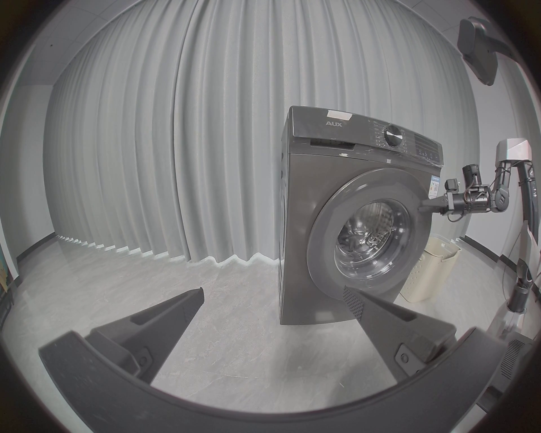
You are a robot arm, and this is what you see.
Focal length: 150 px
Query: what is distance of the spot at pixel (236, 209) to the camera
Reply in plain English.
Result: About 94.4 centimeters.
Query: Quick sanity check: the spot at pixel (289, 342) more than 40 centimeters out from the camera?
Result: yep
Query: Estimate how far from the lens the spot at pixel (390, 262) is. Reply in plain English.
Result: Its depth is about 46.3 centimeters.
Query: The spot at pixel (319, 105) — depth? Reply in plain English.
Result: Roughly 73.8 centimeters from the viewpoint.
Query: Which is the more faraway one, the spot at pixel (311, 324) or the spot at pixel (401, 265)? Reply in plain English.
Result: That's the spot at pixel (311, 324).
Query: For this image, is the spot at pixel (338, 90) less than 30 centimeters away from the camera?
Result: nope
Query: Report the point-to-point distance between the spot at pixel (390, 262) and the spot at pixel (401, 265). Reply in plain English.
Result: Approximately 7.3 centimeters.
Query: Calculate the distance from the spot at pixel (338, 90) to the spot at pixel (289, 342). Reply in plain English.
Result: Close to 135.3 centimeters.
